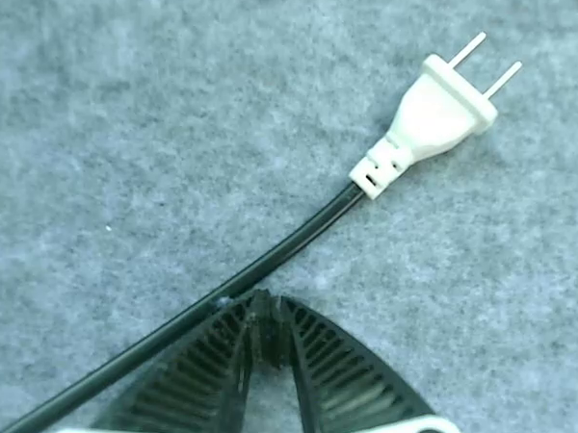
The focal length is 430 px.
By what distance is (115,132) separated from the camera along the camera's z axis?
0.121 meters

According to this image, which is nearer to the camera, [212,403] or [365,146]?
[212,403]

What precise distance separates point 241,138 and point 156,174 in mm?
25

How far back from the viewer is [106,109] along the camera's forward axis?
4.77 inches

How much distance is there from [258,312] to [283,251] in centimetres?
1.9

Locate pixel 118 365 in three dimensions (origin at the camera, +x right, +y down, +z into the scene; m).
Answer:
(-0.044, 0.039, 0.116)

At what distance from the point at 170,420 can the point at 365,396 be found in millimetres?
36

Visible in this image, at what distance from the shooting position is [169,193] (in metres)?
0.120

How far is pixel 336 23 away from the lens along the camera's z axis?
0.123 m

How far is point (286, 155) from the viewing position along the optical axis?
0.121 metres

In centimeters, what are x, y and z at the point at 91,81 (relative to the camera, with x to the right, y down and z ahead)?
(-5.3, -3.7, 12.1)

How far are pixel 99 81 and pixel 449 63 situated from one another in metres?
0.097

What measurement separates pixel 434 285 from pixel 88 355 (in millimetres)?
96

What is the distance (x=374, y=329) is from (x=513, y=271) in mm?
43

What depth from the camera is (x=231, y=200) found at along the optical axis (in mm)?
121

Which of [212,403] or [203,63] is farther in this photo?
[203,63]

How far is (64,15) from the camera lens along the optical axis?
0.122m

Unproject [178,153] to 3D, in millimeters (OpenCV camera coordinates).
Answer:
(-30, -17, 121)

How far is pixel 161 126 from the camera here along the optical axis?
0.121 meters

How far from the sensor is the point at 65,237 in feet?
0.393
